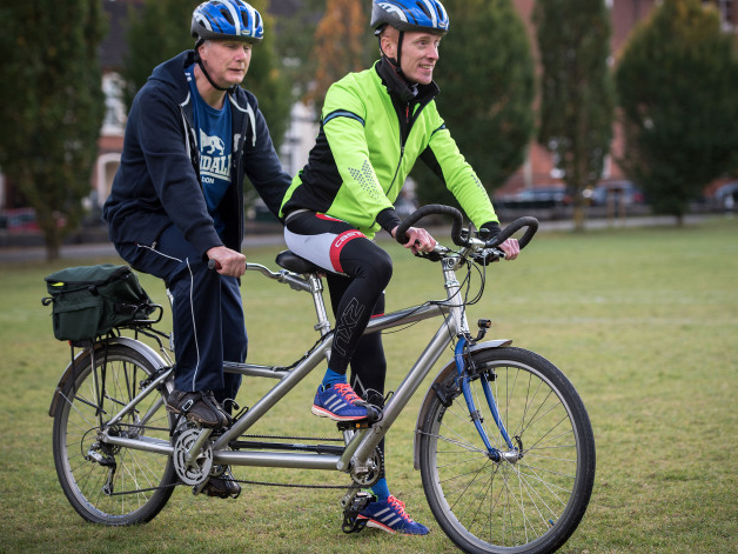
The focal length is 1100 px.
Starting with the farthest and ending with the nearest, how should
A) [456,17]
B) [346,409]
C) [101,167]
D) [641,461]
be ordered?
[101,167], [456,17], [641,461], [346,409]

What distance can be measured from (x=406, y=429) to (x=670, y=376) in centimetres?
266

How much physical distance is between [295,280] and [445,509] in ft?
3.72

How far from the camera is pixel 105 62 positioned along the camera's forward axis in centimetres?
4922

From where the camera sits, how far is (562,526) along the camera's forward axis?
4.10 meters

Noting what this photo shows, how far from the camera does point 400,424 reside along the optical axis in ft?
23.4

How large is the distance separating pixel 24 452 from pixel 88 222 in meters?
29.3

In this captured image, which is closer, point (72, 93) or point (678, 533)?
point (678, 533)

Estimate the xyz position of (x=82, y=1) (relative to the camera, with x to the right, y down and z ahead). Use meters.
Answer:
(-6.29, -6.04, 24.06)

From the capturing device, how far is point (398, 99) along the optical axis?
4476 millimetres

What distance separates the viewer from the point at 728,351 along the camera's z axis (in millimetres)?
9695

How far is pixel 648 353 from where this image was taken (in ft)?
32.0

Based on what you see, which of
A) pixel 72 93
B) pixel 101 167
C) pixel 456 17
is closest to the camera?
pixel 72 93

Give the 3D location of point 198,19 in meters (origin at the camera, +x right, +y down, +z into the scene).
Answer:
(-0.71, -1.07, 4.55)

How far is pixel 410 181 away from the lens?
4195 centimetres

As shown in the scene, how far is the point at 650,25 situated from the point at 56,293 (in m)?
36.2

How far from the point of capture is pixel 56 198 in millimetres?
24636

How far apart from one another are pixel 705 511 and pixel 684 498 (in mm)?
225

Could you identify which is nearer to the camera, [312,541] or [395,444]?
[312,541]

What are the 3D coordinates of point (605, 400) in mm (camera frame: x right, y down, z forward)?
(1640, 855, 7666)

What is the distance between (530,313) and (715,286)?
14.0 ft

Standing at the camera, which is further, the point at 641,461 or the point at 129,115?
the point at 641,461

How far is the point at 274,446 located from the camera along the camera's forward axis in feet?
15.3
